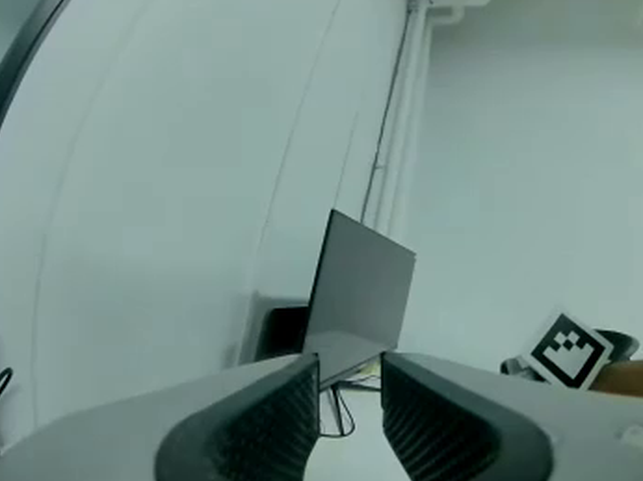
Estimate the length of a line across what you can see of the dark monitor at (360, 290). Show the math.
Real size: about 36.2 cm
Endpoints: (342, 376), (374, 231)
Size in the image = sqrt((374 - 342)^2 + (376 - 231)^2) = 148 px
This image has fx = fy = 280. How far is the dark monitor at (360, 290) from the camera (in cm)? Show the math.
Distance from the camera = focal length * real size / size in the image = 280 * 36.2 / 148 = 68.5 cm
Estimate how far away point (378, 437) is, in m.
0.55
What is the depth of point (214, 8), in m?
0.43
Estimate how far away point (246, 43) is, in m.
0.52
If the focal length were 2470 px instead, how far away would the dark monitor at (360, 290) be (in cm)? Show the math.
Distance from the camera = focal length * real size / size in the image = 2470 * 36.2 / 148 = 604.1 cm
